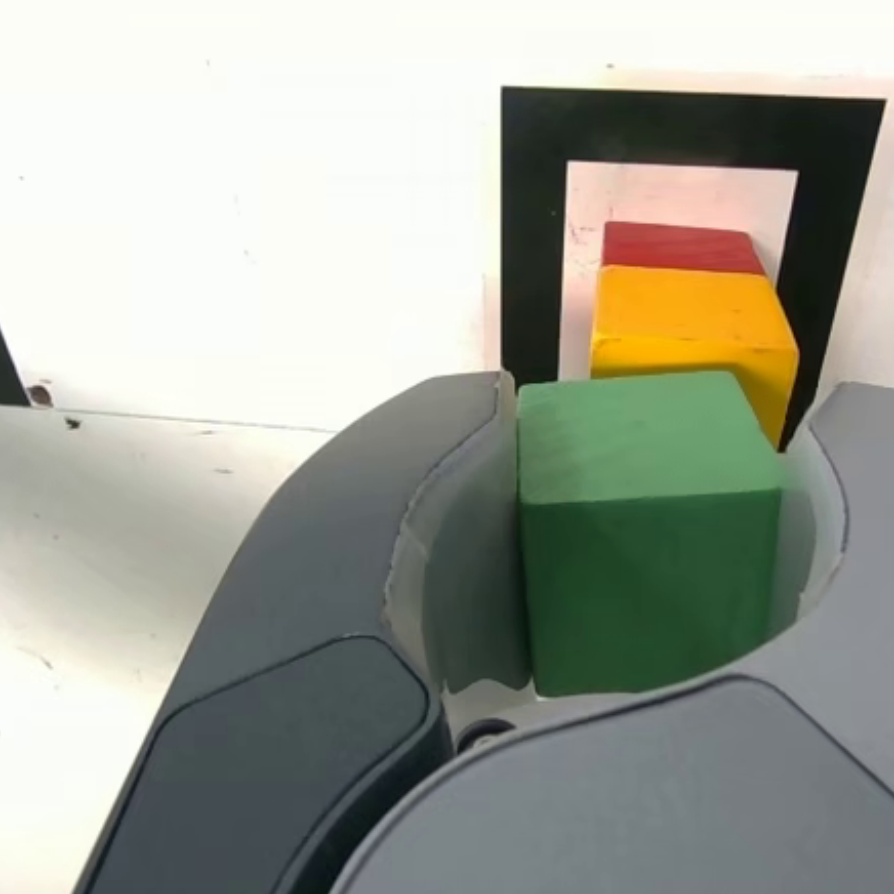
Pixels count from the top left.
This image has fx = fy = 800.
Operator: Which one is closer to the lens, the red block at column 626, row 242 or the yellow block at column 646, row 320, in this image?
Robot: I'd say the yellow block.
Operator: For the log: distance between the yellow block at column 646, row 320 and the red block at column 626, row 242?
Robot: That's roughly 58 millimetres.
